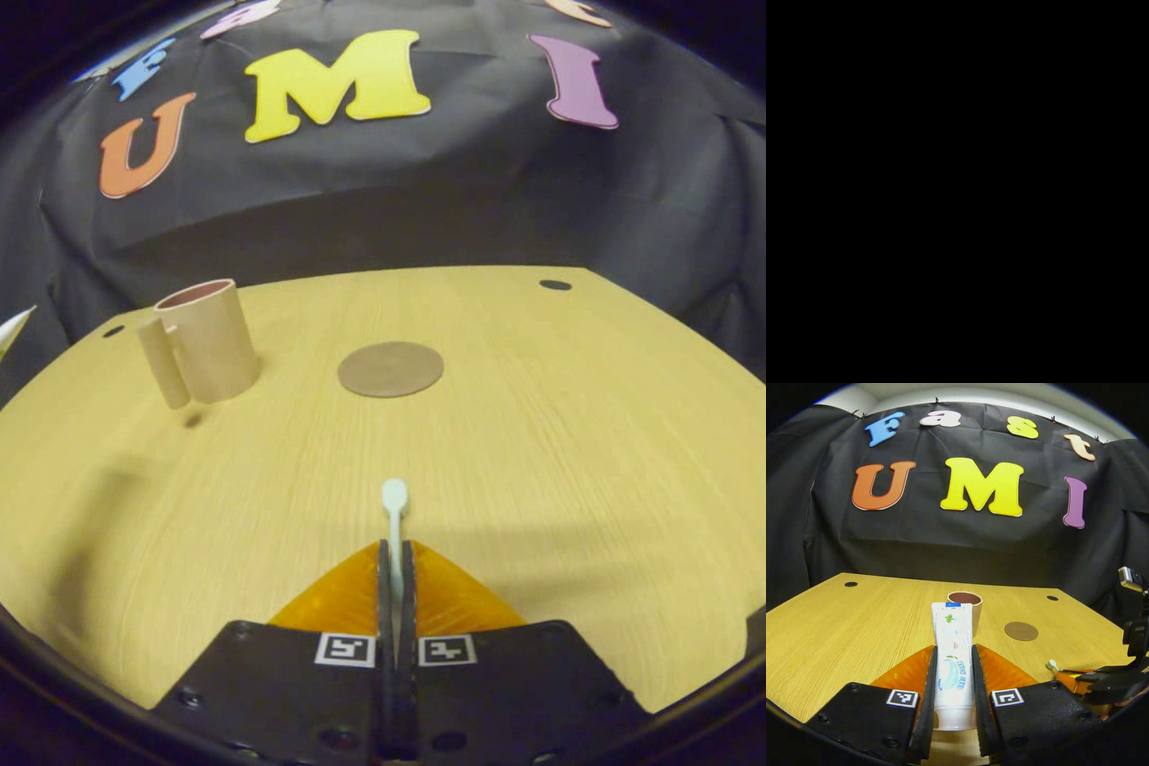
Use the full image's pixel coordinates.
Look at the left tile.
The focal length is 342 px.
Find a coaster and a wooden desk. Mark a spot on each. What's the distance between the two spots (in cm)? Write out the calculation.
Coaster: pixel (391, 368), depth ≈ 29.7 cm
Wooden desk: pixel (568, 448), depth ≈ 19.9 cm
Offset across the image ≈ 13.3 cm
Depth offset = 29.7 - 19.9 = 9.8 cm
Distance = √(offset across the image² + depth offset²) = √(13.3² + 9.8²) = 16.5 cm
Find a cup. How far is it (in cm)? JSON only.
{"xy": [202, 341], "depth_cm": 24.1}
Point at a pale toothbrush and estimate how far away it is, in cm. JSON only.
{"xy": [393, 505], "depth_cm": 16.3}
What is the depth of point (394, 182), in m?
0.490
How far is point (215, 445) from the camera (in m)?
0.222
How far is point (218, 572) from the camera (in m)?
0.135
